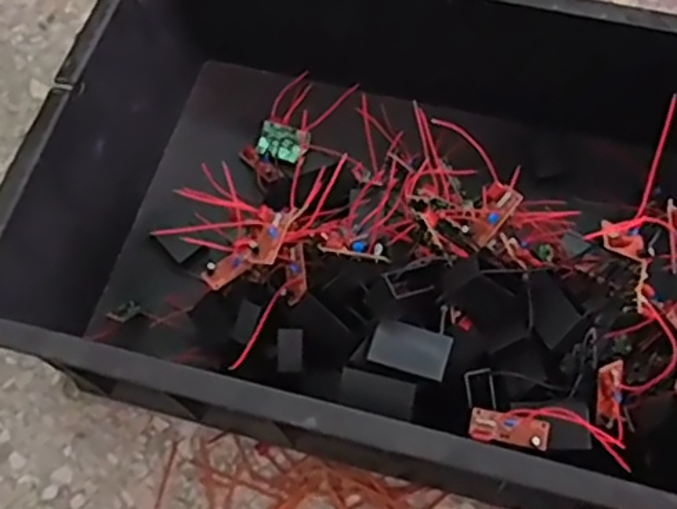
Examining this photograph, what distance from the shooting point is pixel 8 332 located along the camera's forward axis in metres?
0.512

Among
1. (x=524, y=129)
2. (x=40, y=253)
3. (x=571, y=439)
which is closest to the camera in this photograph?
(x=571, y=439)

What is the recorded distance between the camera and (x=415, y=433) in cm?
46.5

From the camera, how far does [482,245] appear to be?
0.497m

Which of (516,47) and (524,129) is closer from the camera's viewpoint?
(516,47)

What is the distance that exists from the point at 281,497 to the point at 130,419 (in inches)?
5.62

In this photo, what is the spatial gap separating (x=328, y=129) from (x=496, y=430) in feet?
1.181

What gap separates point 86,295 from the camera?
0.676m

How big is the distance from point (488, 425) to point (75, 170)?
1.177 feet

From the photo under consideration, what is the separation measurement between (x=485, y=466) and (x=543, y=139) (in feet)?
1.159

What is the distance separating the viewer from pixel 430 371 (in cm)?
48.1

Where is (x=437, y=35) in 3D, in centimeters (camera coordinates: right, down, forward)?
(8.2, -18.3, 64.0)

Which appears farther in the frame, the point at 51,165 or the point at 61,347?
the point at 51,165

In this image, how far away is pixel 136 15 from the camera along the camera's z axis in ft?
2.081

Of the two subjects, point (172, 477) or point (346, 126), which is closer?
point (172, 477)

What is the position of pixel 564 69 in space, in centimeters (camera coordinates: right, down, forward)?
(18.7, -15.3, 63.0)

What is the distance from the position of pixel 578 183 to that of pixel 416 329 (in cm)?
27.1

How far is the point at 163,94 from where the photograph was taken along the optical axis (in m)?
0.718

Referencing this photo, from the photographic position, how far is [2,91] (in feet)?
2.689

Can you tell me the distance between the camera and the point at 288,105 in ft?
2.444

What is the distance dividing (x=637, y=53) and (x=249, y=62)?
14.47 inches

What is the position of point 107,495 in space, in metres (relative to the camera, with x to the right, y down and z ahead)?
(-0.182, 0.190, 0.641)

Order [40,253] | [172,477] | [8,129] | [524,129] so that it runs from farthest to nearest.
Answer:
[8,129] > [524,129] > [172,477] > [40,253]
